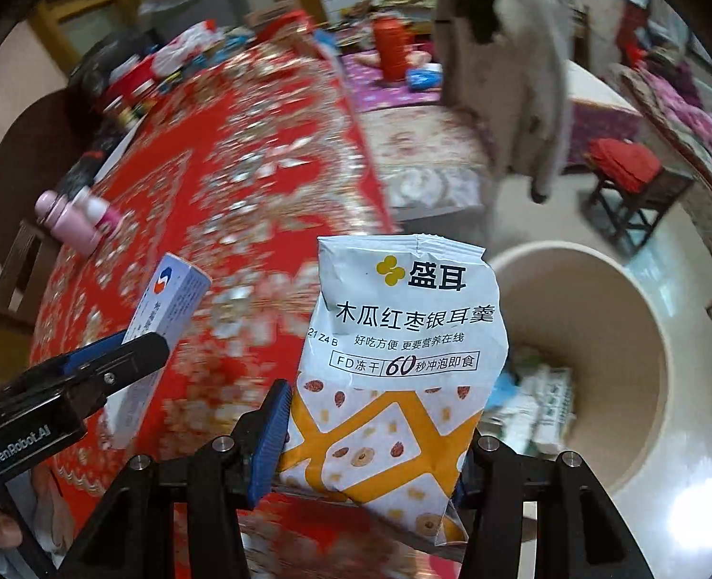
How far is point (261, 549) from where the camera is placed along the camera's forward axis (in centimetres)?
13.8

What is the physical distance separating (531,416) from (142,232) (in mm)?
620

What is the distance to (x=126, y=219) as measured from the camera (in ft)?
1.291

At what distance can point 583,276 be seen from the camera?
10.08 inches

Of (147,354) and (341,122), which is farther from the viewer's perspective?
(341,122)

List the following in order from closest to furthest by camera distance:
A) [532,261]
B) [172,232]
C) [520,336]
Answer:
[532,261]
[172,232]
[520,336]

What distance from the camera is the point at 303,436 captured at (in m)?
0.091

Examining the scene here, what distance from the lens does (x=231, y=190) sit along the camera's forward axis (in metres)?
0.324

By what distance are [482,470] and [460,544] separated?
1.00 inches

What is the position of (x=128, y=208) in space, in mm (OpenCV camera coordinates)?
(-422, -163, 414)

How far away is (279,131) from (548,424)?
541mm

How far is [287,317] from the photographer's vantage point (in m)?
0.221

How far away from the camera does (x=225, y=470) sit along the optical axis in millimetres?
62

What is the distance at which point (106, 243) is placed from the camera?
384 mm

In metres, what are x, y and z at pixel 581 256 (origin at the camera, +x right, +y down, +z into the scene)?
(0.236, -0.040, 0.241)

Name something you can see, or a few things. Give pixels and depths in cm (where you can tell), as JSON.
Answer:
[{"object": "small white bottle", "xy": [102, 212]}, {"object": "cream round bin", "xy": [633, 332]}, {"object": "box", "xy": [166, 308], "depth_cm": 13.0}, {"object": "pink bottle", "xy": [61, 217]}, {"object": "red cushion", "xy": [633, 174]}]

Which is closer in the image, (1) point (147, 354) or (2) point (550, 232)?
(1) point (147, 354)

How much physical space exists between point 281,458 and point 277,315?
147 millimetres
